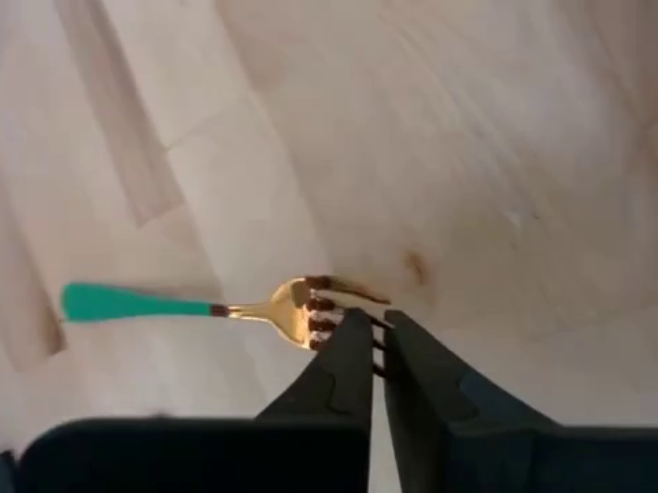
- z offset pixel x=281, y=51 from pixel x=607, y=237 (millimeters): 31
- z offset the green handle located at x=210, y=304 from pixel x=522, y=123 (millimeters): 47
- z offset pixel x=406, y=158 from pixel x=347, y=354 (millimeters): 60
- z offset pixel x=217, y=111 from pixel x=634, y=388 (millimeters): 42
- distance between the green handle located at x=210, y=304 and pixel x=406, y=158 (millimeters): 92
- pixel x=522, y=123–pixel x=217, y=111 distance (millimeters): 104
